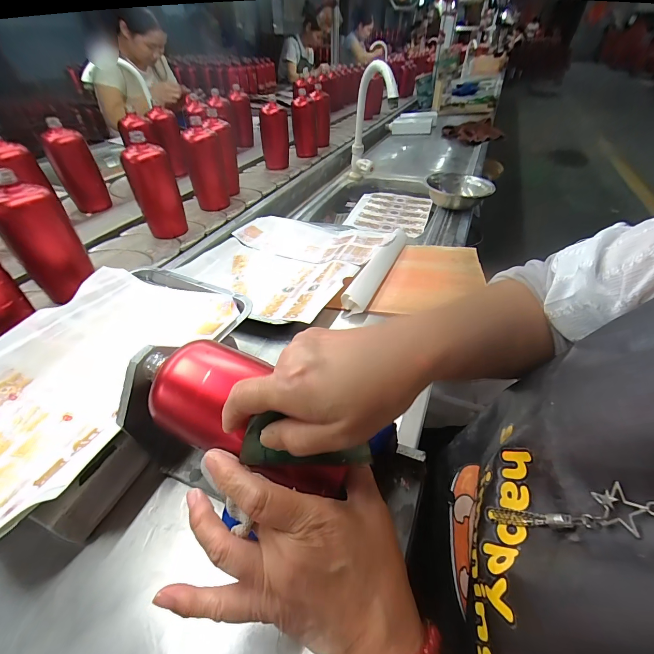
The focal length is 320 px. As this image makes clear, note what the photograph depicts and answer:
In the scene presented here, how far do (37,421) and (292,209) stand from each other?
758 mm

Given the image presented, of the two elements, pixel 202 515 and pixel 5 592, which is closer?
pixel 202 515

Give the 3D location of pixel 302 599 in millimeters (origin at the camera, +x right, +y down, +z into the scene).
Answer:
(-13, 151, 176)

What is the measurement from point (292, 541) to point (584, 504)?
0.157 meters

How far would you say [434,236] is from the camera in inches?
27.07

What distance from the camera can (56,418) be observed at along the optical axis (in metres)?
0.331

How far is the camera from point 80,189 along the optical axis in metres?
0.765

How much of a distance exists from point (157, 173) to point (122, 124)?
0.372m

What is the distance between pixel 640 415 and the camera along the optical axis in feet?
0.485

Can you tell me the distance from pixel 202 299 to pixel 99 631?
1.150 feet

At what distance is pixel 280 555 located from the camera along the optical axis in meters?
0.180

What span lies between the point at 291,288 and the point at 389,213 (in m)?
0.466

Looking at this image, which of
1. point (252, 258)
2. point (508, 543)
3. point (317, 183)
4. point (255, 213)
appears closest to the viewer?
point (508, 543)

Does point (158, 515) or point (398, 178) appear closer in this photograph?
point (158, 515)

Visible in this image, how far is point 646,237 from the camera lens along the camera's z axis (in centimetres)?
20.5

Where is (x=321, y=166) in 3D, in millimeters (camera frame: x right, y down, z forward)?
(-19, -505, 1002)

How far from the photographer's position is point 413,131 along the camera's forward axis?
1.553 meters

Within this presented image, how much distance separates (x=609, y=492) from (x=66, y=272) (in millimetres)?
673

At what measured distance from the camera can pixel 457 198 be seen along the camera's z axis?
75.0 centimetres

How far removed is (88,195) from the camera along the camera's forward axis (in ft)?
2.548

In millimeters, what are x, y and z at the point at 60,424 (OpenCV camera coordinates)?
(-272, 100, 325)

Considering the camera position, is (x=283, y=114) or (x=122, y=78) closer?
(x=283, y=114)

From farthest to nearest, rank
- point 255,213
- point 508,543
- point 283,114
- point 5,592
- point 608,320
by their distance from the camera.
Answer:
1. point 283,114
2. point 255,213
3. point 5,592
4. point 608,320
5. point 508,543
